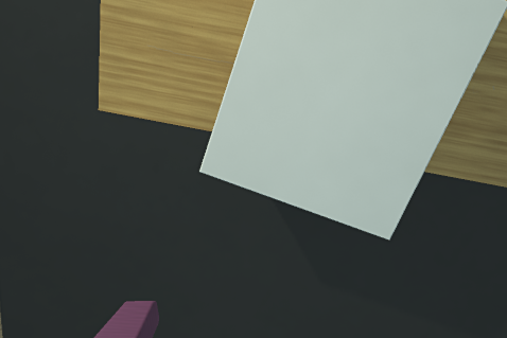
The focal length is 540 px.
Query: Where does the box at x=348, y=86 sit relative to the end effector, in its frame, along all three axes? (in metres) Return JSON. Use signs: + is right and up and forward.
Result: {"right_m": -0.001, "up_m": 0.008, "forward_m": 0.166}
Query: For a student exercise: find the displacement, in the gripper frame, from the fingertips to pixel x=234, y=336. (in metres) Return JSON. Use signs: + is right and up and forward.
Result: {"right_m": -0.087, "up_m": -0.221, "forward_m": 0.247}
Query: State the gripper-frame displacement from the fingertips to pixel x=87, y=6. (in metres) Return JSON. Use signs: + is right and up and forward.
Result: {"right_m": -0.162, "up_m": 0.037, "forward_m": 0.248}
